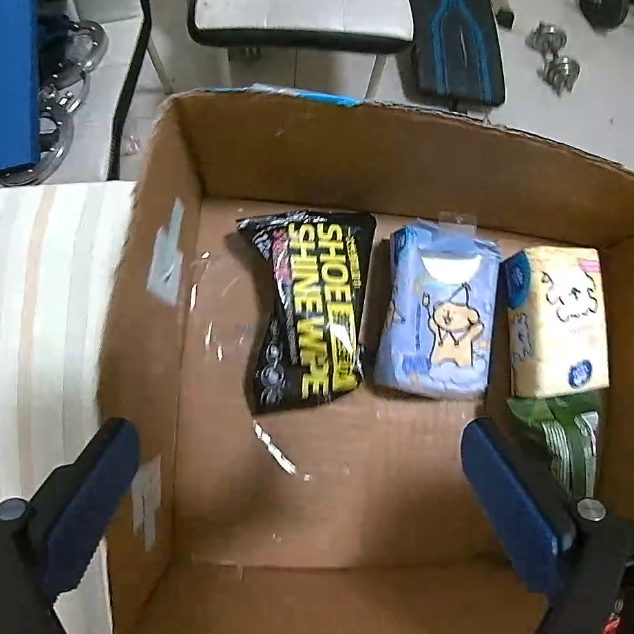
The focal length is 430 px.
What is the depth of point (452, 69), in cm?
94.3
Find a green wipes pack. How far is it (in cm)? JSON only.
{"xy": [564, 440], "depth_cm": 20.2}
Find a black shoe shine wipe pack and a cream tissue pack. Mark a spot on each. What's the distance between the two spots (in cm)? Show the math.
Black shoe shine wipe pack: pixel (313, 309), depth ≈ 22.8 cm
Cream tissue pack: pixel (557, 323), depth ≈ 21.1 cm
Gap in the image plane ≈ 14.1 cm
Depth gap = 22.8 - 21.1 = 1.7 cm
Total distance = √(gap in the image plane² + depth gap²) = √(14.1² + 1.7²) = 14.2 cm
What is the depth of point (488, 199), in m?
0.229
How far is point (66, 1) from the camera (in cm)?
53.2
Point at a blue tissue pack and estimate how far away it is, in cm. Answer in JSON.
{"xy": [440, 316], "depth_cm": 22.8}
